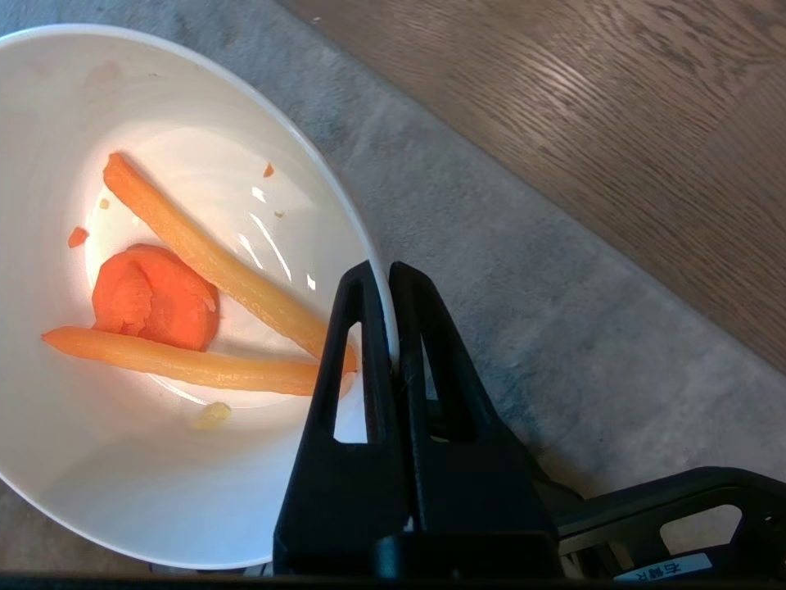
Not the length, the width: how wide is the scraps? 2.6 cm
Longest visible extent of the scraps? 3.7 cm
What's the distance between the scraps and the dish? 4.4 cm
